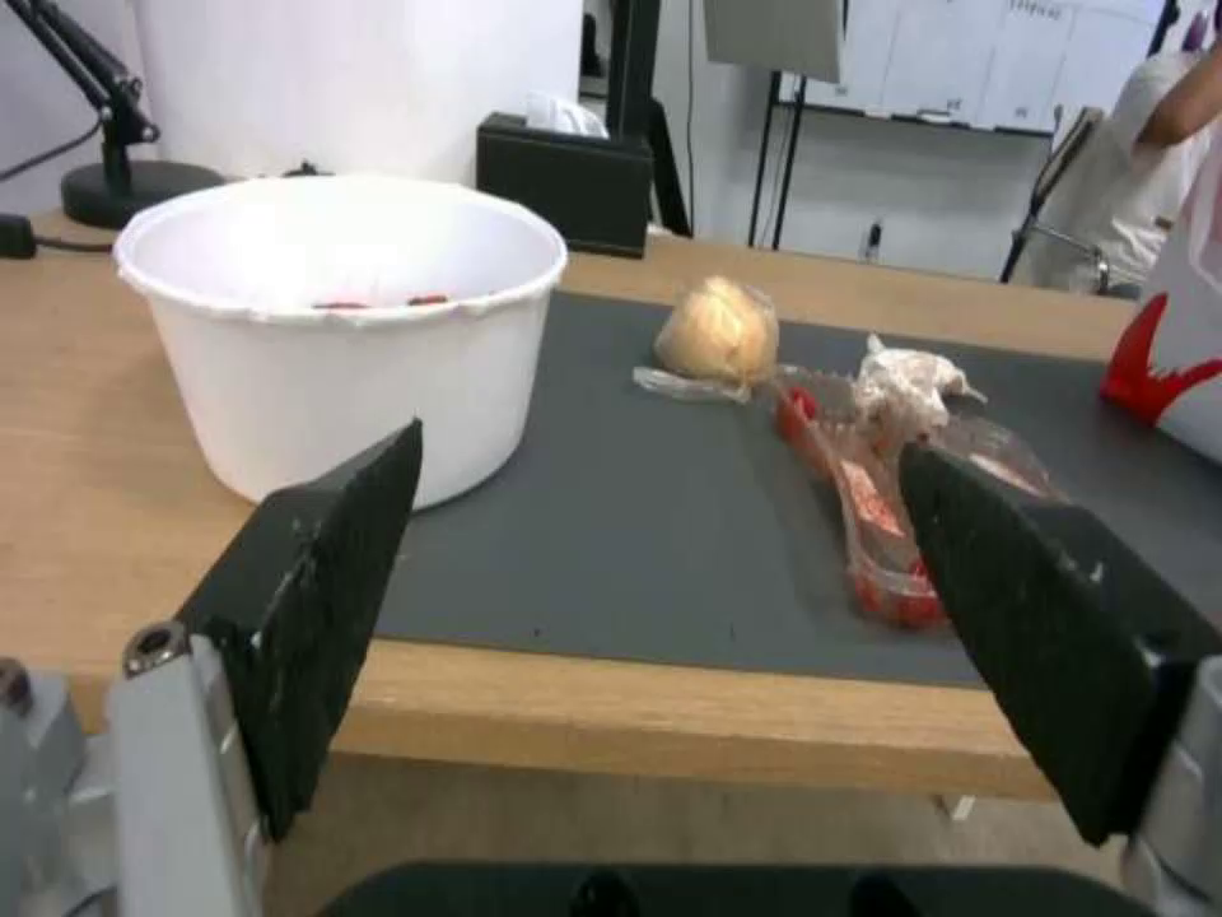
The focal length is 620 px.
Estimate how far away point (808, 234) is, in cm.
309.1
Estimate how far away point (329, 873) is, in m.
0.982
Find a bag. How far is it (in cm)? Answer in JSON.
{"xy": [1165, 373], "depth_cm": 51.3}
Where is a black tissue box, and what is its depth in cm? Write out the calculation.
Pixel: (587, 186)
Opposite edges: (477, 169), (649, 203)
Size in the image = sqrt((649 - 477)^2 + (203 - 169)^2) = 175 px
Actual size: about 19.4 cm
Distance from the camera = focal length * actual size / size in the image = 620 * 19.4 / 175 = 68.7 cm
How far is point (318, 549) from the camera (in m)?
0.091
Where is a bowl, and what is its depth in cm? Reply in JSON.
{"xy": [278, 284], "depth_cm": 40.9}
